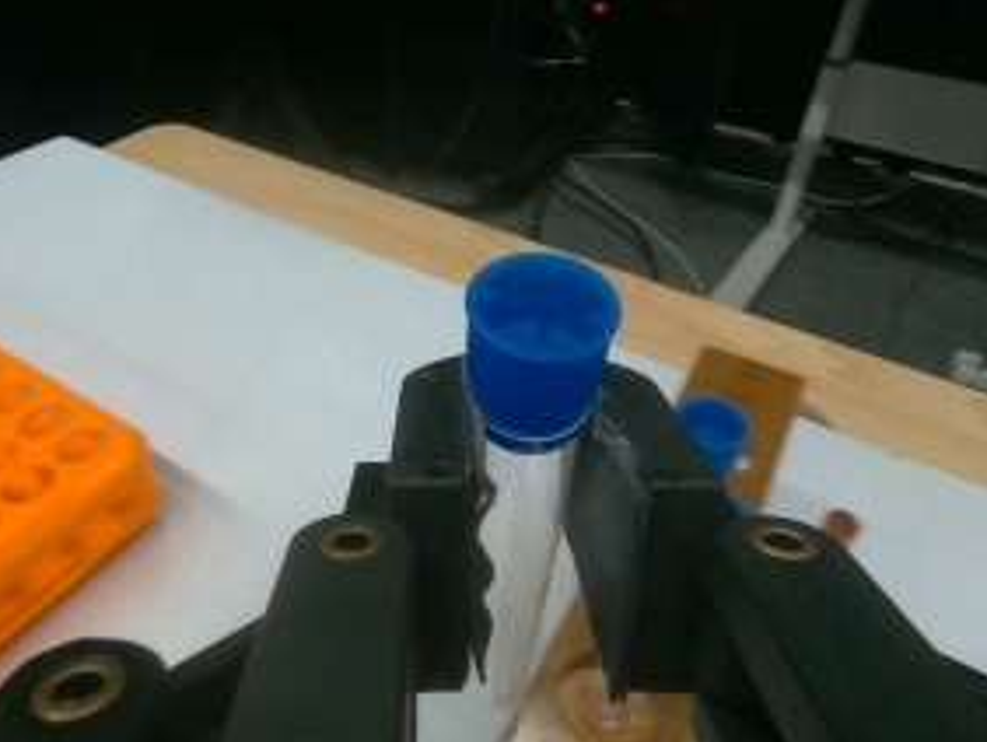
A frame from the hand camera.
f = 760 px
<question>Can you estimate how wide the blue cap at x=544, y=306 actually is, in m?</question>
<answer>0.013 metres</answer>
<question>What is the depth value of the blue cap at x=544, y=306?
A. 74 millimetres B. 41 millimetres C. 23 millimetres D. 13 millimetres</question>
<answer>A</answer>
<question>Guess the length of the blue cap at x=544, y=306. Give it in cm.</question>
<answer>2.0 centimetres</answer>
